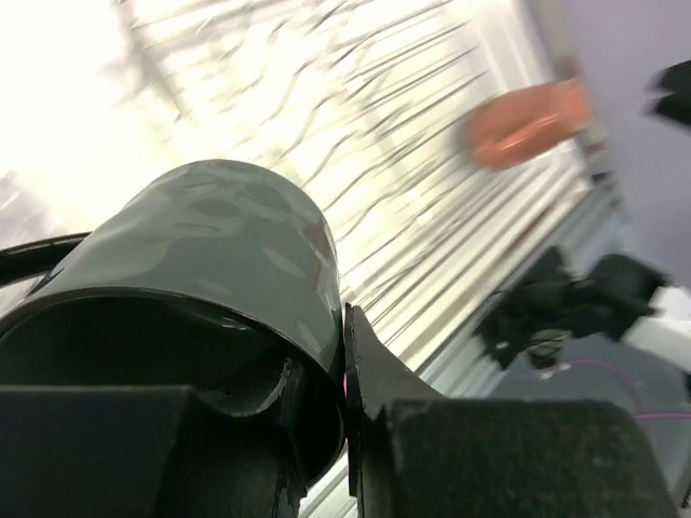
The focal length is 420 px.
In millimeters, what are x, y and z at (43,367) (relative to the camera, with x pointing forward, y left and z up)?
(123, 91, -31)

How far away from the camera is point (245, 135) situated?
14.64 inches

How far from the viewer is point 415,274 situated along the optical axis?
472mm

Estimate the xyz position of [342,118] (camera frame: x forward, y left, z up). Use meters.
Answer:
(0.428, 0.010, 0.147)

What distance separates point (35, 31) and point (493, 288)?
1.690ft

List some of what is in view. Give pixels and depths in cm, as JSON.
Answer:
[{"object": "mug", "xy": [217, 237], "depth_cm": 11.0}]

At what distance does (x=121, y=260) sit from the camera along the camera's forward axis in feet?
0.323

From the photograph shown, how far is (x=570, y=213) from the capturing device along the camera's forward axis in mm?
639

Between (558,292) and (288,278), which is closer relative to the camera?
(288,278)

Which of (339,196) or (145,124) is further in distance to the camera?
(339,196)

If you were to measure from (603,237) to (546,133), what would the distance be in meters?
0.358

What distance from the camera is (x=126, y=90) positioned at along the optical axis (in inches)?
12.68

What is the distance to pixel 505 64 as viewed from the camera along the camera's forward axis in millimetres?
570

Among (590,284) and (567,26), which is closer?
(590,284)

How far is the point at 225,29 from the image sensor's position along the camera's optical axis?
365mm

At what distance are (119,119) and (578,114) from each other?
0.419 meters

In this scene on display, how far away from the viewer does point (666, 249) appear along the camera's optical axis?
689 millimetres

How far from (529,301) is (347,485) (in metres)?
0.301
